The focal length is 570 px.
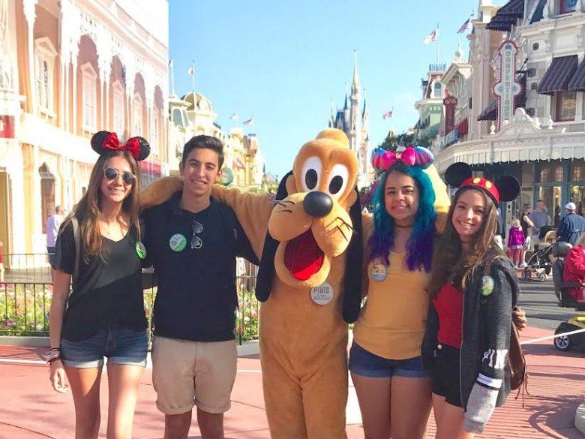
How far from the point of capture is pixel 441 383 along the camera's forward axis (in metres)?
2.68

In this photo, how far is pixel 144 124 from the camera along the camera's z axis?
2277cm

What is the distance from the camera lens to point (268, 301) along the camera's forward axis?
2988 millimetres

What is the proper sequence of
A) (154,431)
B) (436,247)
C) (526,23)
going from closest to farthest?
(436,247)
(154,431)
(526,23)

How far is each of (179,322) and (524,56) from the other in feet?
71.5

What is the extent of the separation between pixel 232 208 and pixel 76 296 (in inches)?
36.6

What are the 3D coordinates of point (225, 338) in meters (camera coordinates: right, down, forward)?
(-0.35, 0.62, 3.00)

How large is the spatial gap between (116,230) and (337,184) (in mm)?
1141

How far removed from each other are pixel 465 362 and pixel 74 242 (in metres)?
1.93

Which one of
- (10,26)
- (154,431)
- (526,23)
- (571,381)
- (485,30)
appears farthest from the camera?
(485,30)

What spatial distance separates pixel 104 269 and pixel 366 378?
1397 millimetres

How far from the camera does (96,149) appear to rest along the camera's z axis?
9.76ft

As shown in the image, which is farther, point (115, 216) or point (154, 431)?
point (154, 431)

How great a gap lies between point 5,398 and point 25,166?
1044 centimetres

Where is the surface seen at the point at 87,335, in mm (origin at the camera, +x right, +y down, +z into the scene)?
(-997, 565, 2768)

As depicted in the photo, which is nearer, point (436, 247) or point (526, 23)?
point (436, 247)

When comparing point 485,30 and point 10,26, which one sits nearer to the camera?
point 10,26

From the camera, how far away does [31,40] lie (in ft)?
45.9

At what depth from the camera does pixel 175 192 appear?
10.3 feet

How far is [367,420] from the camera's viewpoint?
9.35ft

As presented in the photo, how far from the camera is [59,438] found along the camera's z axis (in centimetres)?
401

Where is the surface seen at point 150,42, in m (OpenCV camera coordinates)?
(-5.46, -6.80, 21.86)

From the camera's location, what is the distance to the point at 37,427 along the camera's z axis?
4203 millimetres
